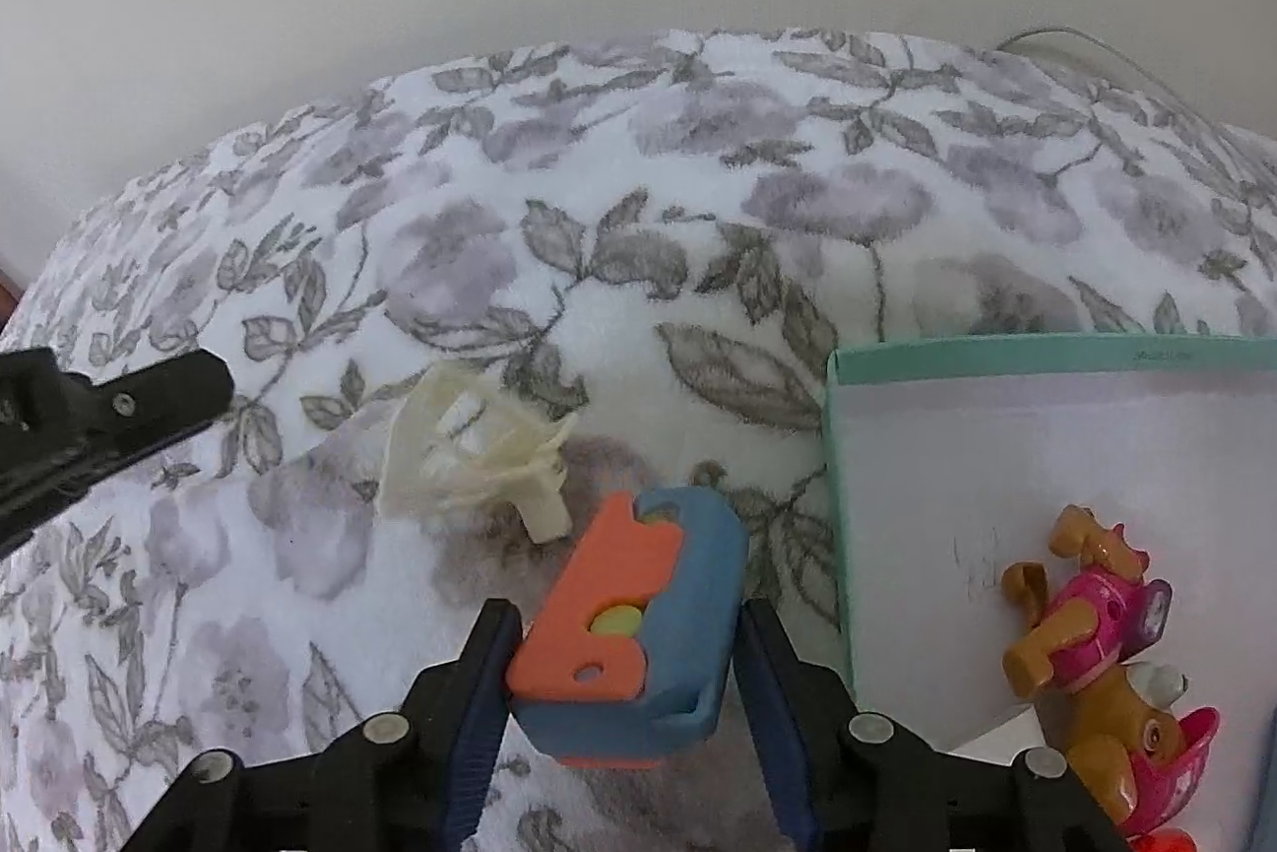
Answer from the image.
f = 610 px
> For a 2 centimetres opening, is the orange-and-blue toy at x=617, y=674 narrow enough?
No
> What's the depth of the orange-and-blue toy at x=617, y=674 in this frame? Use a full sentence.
From the lens, the orange-and-blue toy at x=617, y=674 is about 97 millimetres away.
